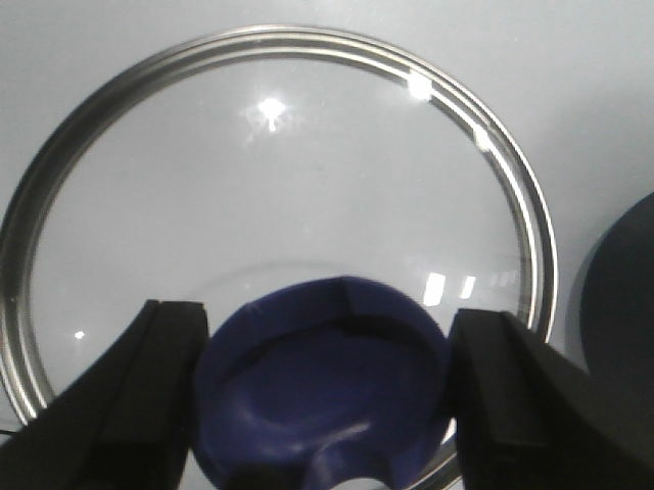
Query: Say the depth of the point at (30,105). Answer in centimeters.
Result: It's about 25.7 centimeters away.
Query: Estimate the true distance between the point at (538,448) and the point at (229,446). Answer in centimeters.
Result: About 5.2 centimeters.
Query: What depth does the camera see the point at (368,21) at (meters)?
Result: Depth: 0.268 meters.
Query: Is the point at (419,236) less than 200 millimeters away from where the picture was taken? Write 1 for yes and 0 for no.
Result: 0
